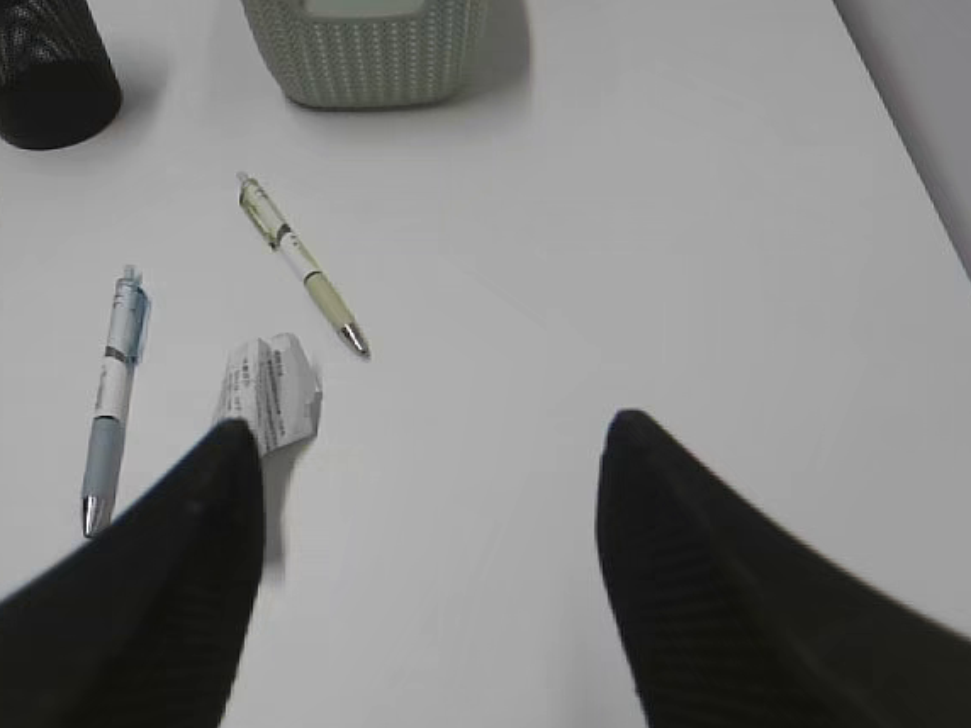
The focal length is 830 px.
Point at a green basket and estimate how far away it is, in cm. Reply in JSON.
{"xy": [362, 31], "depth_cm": 45.4}
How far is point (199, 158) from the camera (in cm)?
49.2
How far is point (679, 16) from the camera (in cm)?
56.7
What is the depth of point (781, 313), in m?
0.41
